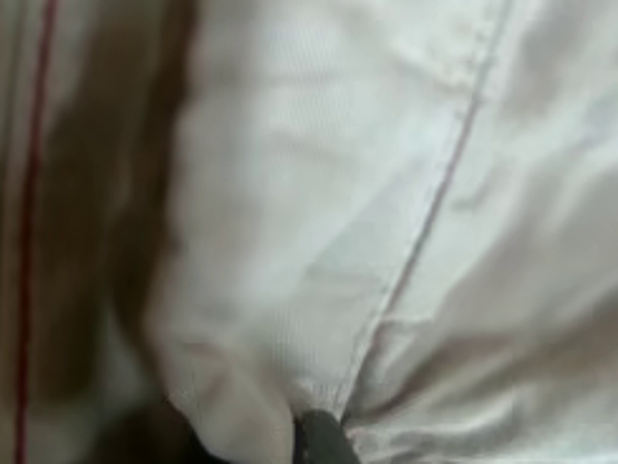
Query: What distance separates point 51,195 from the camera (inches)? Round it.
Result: 4 in
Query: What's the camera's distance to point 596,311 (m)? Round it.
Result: 0.13 m
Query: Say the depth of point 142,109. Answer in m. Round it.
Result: 0.10 m
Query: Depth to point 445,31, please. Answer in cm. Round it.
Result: 11 cm
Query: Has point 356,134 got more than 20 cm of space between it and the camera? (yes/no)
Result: no
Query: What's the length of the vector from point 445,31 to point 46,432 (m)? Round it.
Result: 0.07 m
